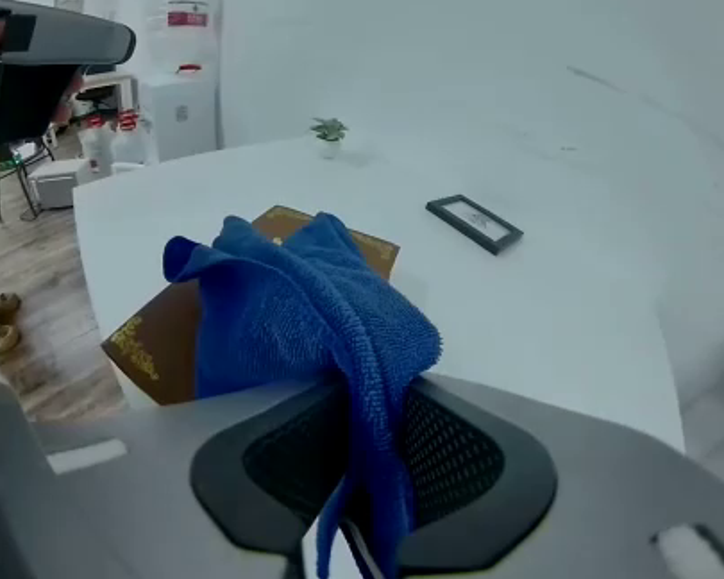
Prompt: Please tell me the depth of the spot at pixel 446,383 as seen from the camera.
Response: 0.096 m

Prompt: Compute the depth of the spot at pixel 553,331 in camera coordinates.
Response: 0.298 m

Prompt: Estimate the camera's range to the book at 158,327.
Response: 0.167 m

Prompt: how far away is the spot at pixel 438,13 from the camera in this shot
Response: 0.341 m

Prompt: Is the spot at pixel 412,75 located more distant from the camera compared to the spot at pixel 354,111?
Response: nope

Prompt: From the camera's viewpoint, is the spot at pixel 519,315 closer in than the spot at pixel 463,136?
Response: yep

